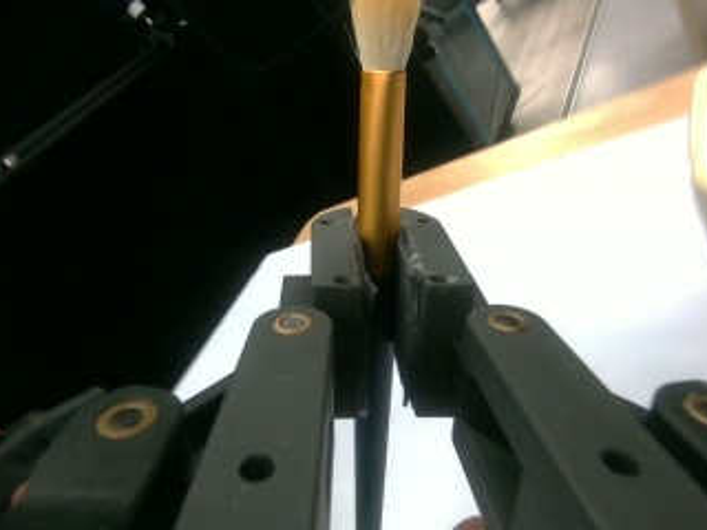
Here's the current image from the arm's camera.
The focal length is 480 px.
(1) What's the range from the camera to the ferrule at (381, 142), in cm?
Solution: 9.9 centimeters
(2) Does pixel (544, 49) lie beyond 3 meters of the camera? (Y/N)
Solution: N
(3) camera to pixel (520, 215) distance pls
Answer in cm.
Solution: 37.1 centimeters
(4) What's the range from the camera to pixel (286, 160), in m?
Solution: 1.491 meters
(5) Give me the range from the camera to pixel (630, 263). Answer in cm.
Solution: 27.5 centimeters
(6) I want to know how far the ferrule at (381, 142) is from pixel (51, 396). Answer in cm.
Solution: 117.6 centimeters
